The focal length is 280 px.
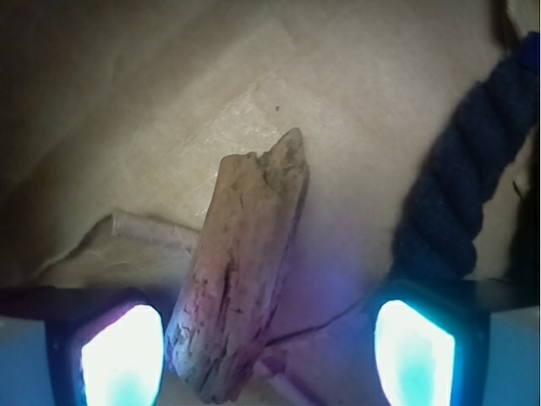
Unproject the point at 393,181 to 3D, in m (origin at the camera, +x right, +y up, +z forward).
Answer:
(0.041, 0.008, 0.082)

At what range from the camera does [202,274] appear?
0.077 metres

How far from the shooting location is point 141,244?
0.087 meters

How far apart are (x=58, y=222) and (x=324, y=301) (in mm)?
88

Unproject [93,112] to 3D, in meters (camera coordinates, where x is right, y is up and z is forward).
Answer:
(-0.051, 0.029, 0.084)

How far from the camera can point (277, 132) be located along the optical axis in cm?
8.4

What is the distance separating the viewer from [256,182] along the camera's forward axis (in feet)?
0.257

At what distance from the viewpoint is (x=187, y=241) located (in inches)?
3.35

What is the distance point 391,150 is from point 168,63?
0.238 ft

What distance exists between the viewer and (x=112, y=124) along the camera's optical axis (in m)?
0.084

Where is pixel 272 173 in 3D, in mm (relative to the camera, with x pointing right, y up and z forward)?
(4, 9, 79)

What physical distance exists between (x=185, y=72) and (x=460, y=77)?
0.084 metres

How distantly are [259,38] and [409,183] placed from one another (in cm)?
6.3

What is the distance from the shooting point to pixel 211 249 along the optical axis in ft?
0.252

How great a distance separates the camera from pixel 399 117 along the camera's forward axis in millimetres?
82

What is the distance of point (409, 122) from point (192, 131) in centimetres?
6.6

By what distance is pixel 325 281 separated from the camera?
0.084m

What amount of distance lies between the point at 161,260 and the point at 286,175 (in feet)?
0.154
